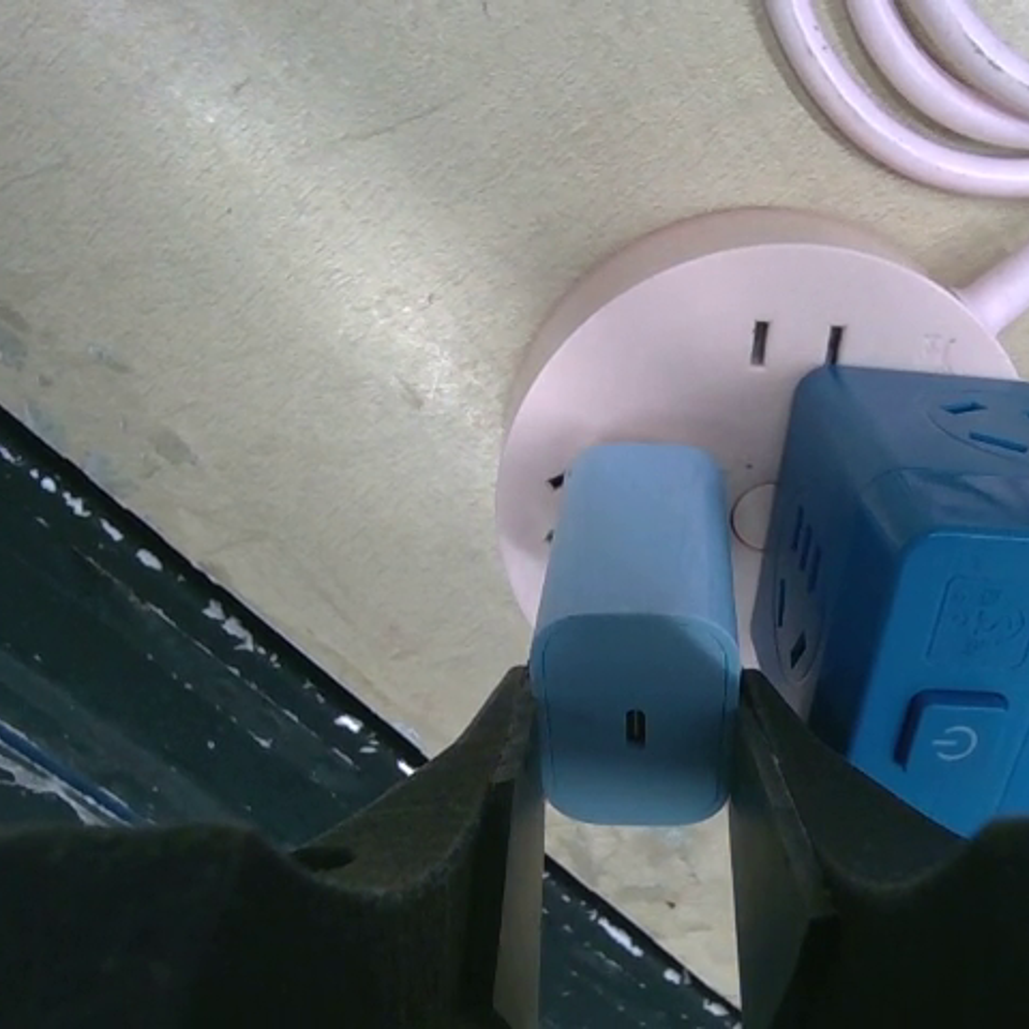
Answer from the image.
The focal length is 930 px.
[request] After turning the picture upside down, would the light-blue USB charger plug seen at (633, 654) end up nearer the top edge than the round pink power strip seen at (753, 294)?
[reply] yes
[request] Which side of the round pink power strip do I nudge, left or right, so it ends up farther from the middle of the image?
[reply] left
